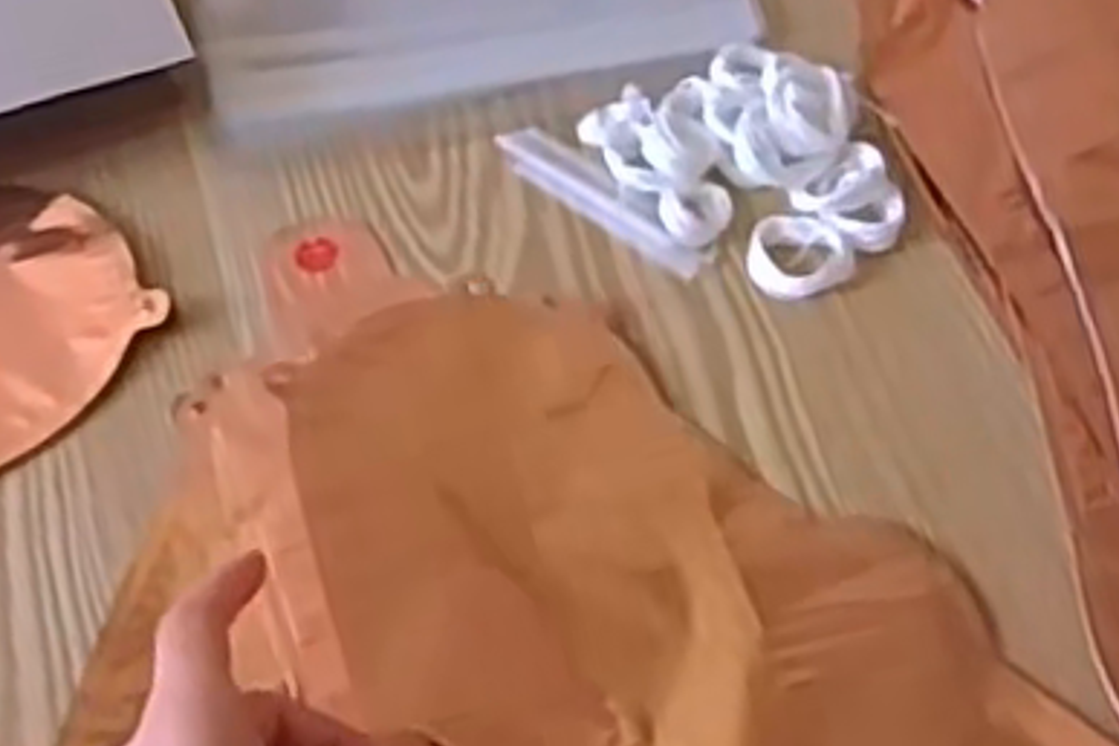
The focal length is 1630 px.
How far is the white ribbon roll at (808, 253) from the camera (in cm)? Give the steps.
Endpoints: (743, 259), (858, 259)
Real size ~ 3.9 cm
Size in the image = 858 - 743 = 115 px
Depth = focal length * real size / size in the image = 1630 * 3.9 / 115 = 55.3 cm
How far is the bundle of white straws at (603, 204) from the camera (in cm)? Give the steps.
Endpoints: (500, 133), (705, 267)
Real size ~ 8.6 cm
Size in the image = sqrt((705 - 500)**2 + (267 - 133)**2) = 245 px
Depth = focal length * real size / size in the image = 1630 * 8.6 / 245 = 57.2 cm
